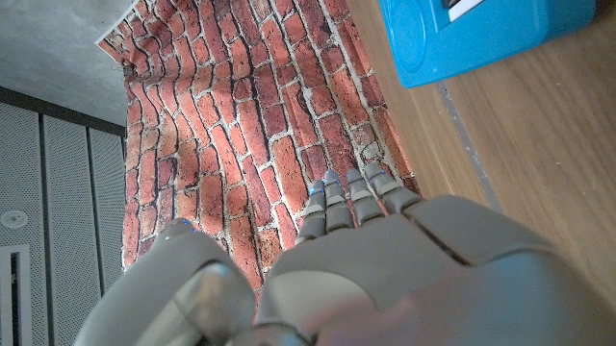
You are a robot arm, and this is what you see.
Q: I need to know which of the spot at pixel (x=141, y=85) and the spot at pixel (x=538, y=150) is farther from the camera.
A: spot at pixel (x=141, y=85)
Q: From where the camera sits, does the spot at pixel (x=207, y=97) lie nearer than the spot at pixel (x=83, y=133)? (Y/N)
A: Y
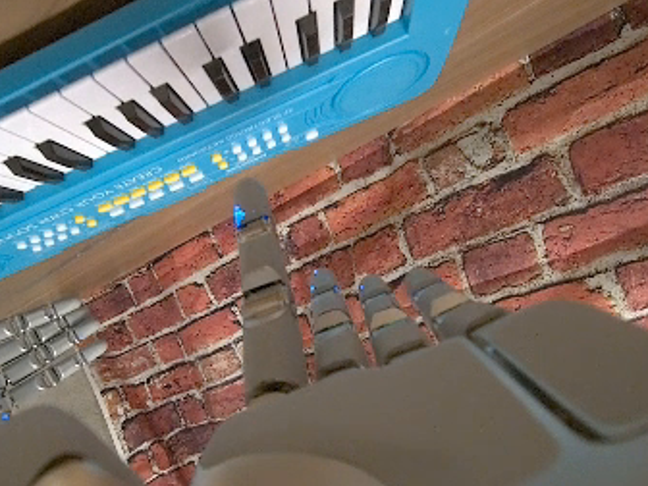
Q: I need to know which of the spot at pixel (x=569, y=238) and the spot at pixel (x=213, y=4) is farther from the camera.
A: spot at pixel (x=569, y=238)
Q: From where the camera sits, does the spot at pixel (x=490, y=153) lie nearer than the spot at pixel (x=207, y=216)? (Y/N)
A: Y
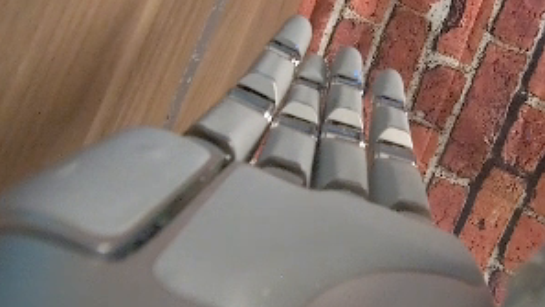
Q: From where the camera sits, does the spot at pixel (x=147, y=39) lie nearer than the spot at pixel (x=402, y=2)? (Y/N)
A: Y
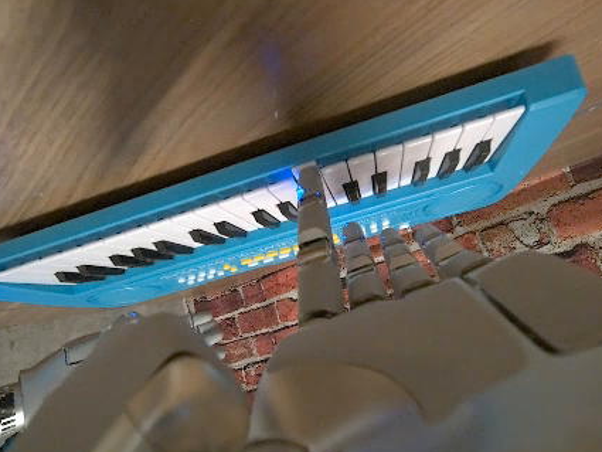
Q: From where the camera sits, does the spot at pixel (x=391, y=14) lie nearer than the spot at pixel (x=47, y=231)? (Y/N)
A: Y
